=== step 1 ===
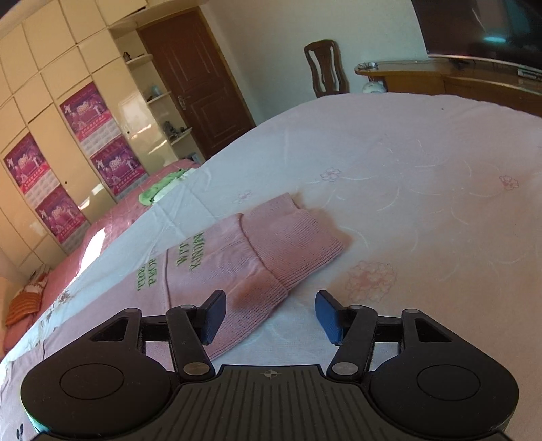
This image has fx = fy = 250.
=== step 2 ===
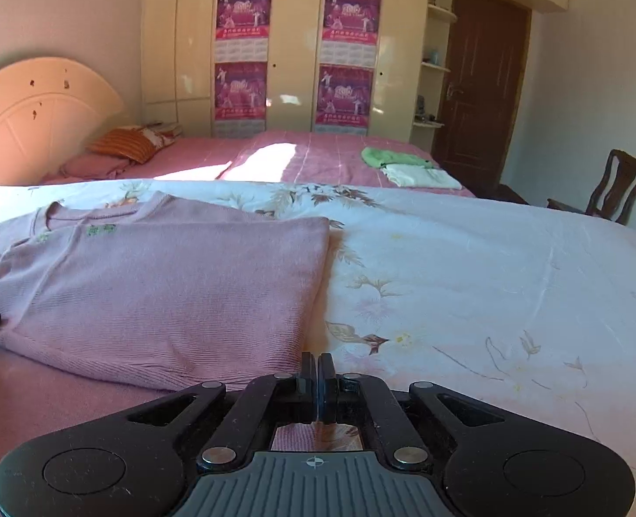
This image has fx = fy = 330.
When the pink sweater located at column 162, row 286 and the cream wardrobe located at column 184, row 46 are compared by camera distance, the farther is the cream wardrobe.
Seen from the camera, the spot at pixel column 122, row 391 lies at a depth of 14.8 cm.
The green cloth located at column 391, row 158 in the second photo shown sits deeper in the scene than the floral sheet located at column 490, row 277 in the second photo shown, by 113.5 cm.
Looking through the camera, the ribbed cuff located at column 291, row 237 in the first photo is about 20.9 cm away.
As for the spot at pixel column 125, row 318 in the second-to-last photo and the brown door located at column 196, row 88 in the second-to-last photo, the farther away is the brown door located at column 196, row 88 in the second-to-last photo.
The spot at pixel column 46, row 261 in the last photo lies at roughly 23.5 cm from the camera.
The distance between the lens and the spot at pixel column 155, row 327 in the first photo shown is 8.3 cm.
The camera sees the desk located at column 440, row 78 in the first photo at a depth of 89.7 cm.
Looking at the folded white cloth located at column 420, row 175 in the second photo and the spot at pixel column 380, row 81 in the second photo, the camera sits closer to the folded white cloth located at column 420, row 175 in the second photo.
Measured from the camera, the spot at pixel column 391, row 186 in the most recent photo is 113.4 cm away.
